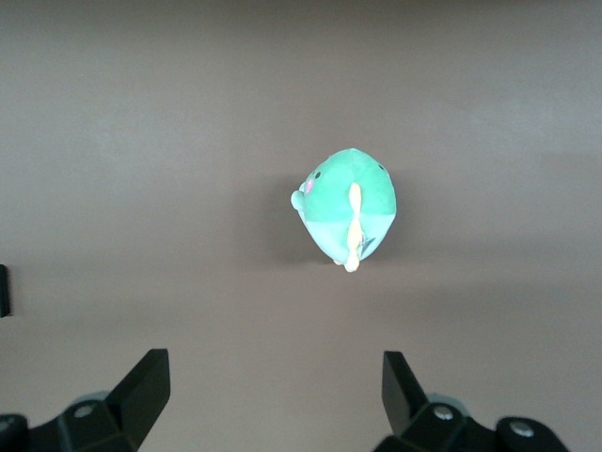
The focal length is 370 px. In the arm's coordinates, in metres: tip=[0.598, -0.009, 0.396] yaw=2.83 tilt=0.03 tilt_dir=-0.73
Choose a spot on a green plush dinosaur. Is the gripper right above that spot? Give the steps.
Green plush dinosaur: pixel (345, 204)
Spot straight below the gripper: (301, 239)
Offset right in the picture: about 0.050 m
Offset up in the picture: about 0.059 m
Picture right, in the arm's axes = (cos(yaw), sin(yaw)) = (cos(2.83), sin(2.83)) = (-0.952, 0.307)
Picture up, in the arm's axes = (-sin(yaw), cos(yaw)) = (-0.307, -0.952)
Move = offset right * picture right + offset up * picture up = 0.050 * (-0.952, 0.307) + 0.059 * (-0.307, -0.952) = (-0.066, -0.041) m
Goal = tip + move = (0.598, -0.009) + (-0.066, -0.041) = (0.532, -0.050) m
Length of the move = sqrt((-0.066)^2 + (-0.041)^2) = 0.078 m
Lined up (within 0.02 m)? 0.078 >= 0.02, so no
